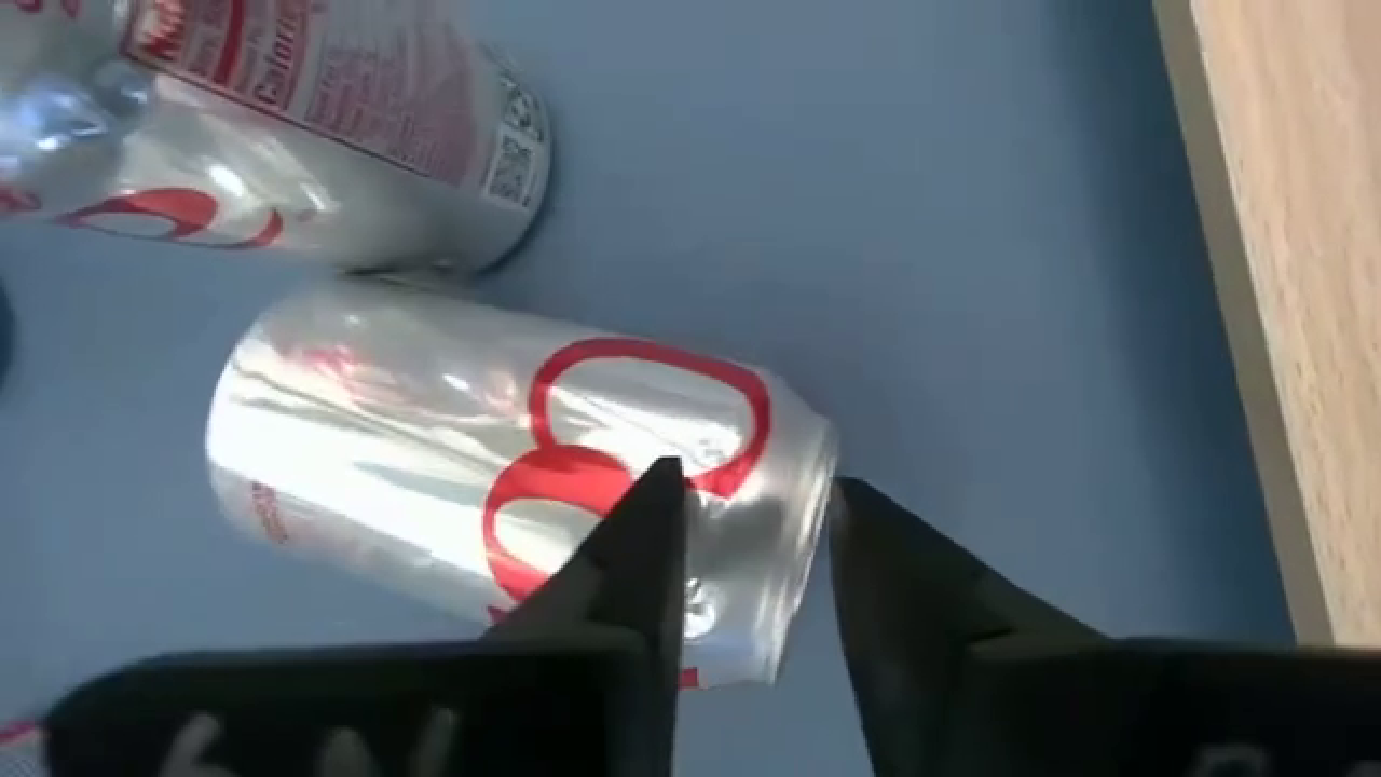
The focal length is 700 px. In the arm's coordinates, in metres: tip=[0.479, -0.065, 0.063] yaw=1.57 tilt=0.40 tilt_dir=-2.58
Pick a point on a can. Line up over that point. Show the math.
Can: pixel (439, 428)
Spot straight below the gripper: (772, 505)
Offset right in the picture ≈ -0.060 m
Offset up in the picture ≈ 0.012 m
Picture right, in the arm's axes = (cos(yaw), sin(yaw)) = (cos(1.57), sin(1.57)) = (0.001, 1.000)
Picture up, in the arm's axes = (-sin(yaw), cos(yaw)) = (-1.000, 0.001)
Move = offset right * picture right + offset up * picture up = -0.060 * (0.001, 1.000) + 0.012 * (-1.000, 0.001) = (-0.012, -0.060) m
Target = tip + move = (0.479, -0.065) + (-0.012, -0.060) = (0.467, -0.125) m
Length of the move = sqrt((-0.012)^2 + (-0.060)^2) = 0.061 m
Lined up already (within 0.02 m)? 0.061 >= 0.02, so no
